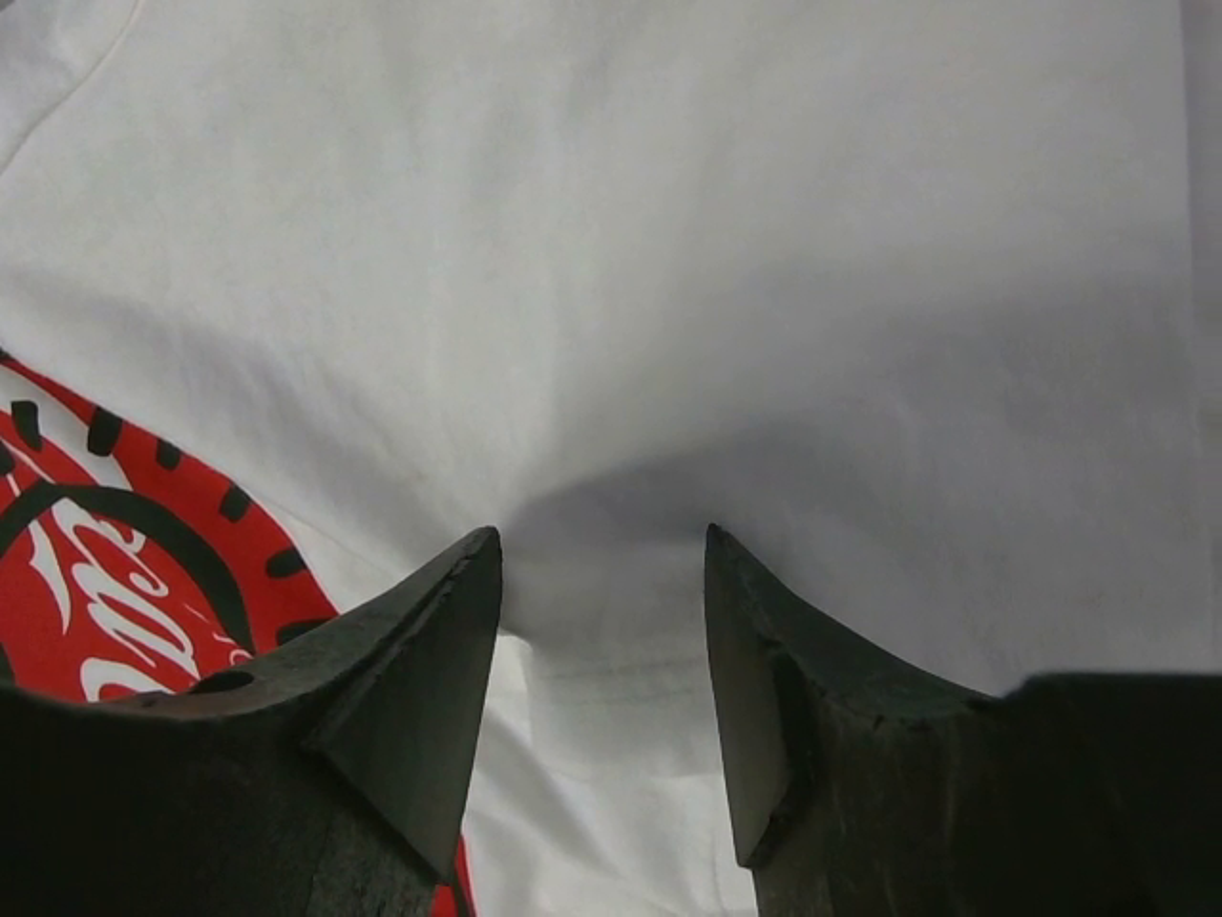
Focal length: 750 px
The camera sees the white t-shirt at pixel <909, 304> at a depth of 4.8 inches.
